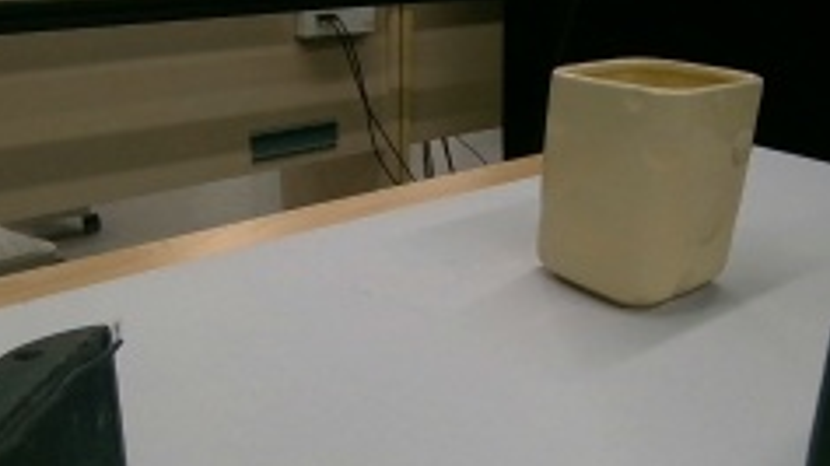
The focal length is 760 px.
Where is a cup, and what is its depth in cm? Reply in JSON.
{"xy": [649, 176], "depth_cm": 34.7}
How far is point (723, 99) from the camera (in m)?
0.345
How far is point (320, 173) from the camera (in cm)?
201.3
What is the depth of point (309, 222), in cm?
55.9
